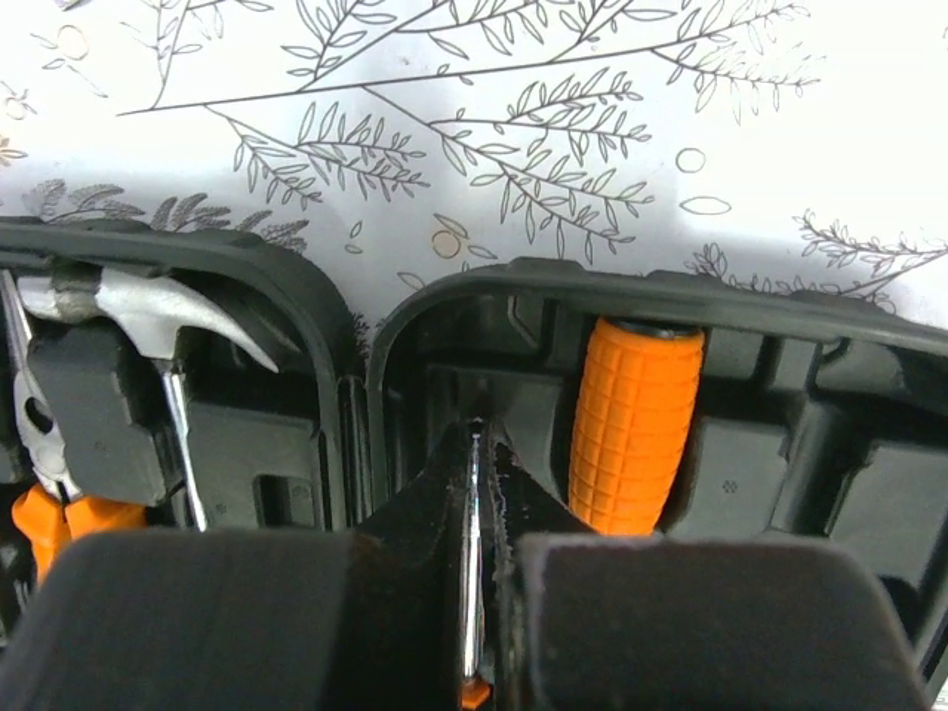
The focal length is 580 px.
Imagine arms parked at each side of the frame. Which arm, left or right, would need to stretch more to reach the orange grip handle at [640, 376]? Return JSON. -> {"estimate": "left"}
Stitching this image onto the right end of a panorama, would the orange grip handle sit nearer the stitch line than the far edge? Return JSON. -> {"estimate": "no"}
